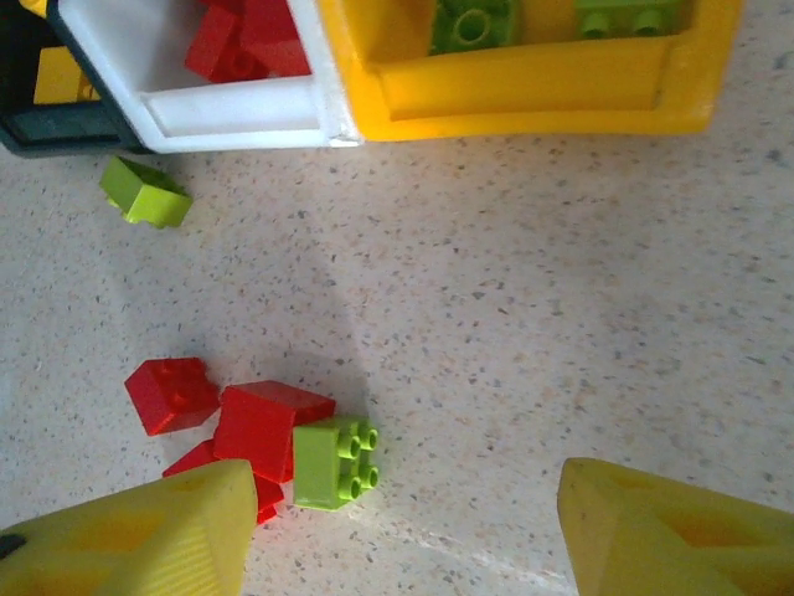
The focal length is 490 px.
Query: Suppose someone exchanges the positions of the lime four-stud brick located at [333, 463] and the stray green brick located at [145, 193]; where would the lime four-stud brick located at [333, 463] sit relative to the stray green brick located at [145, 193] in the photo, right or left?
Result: Left
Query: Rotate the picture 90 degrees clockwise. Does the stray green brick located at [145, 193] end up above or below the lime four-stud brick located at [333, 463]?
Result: Above
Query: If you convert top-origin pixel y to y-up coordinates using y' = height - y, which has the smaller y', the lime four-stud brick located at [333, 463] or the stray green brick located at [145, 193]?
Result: The lime four-stud brick
